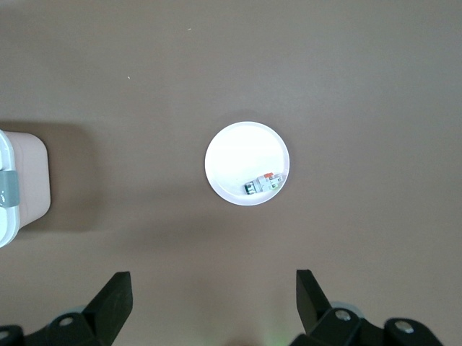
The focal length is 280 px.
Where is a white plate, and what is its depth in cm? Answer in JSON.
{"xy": [246, 151], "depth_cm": 61.6}
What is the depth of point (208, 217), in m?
0.645
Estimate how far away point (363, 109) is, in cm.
60.5
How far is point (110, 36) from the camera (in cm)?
59.7
